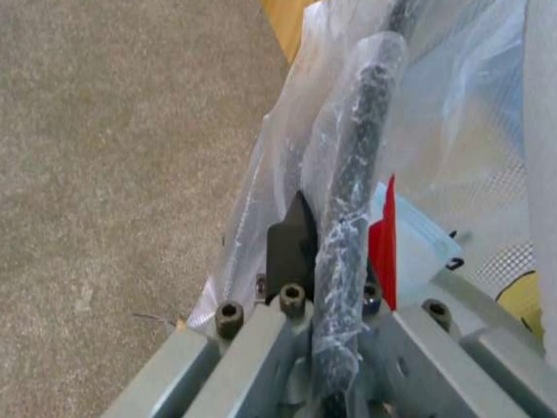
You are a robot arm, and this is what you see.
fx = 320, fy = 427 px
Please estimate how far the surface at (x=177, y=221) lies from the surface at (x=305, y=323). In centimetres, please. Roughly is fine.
Close to 36 centimetres.
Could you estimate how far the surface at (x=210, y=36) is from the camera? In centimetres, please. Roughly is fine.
Roughly 57 centimetres.
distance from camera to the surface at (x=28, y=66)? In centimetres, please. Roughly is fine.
Close to 43 centimetres.
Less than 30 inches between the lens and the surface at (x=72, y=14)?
yes
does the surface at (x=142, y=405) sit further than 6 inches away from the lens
no
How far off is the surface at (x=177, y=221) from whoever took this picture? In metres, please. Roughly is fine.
Maybe 0.42 metres.
